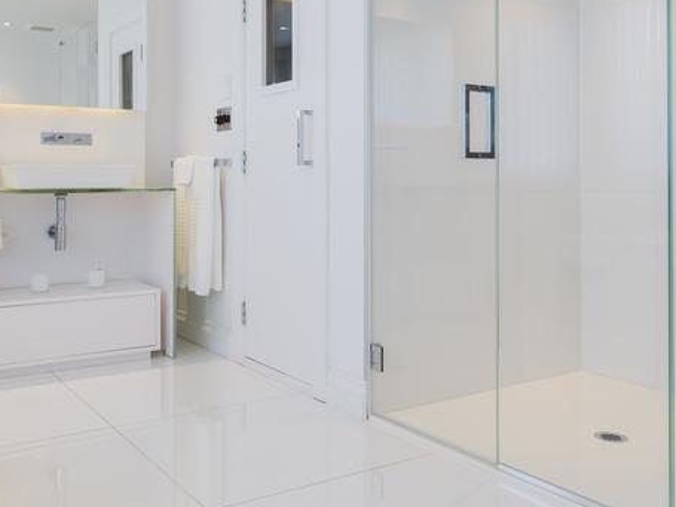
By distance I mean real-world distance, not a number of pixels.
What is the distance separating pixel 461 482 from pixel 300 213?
4.59 ft

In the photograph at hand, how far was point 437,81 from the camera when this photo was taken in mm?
2820

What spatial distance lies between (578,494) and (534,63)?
1.66 m

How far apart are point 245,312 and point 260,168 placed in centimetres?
74

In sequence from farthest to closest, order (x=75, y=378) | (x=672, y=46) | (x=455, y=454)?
1. (x=75, y=378)
2. (x=455, y=454)
3. (x=672, y=46)

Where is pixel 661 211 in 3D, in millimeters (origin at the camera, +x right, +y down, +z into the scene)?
(1037, -135, 2434)

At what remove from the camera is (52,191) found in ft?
12.2

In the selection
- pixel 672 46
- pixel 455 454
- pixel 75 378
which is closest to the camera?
pixel 672 46

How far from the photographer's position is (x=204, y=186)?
391 cm

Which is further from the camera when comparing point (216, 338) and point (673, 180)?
point (216, 338)

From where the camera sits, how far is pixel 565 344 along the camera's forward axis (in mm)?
2969

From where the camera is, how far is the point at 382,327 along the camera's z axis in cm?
297

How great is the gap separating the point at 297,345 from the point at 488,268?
39.8 inches

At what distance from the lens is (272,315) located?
3573mm

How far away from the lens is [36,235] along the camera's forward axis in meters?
4.08

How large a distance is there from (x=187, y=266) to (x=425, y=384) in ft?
5.85

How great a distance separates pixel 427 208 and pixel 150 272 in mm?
1989

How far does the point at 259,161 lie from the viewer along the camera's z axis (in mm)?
3603

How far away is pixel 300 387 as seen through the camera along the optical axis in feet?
11.0

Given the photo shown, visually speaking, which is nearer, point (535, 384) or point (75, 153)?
point (535, 384)

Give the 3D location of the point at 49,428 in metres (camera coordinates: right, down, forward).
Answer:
(-1.09, 0.66, 2.87)

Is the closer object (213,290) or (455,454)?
(455,454)

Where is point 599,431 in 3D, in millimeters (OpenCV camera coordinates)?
(879, 596, 2602)
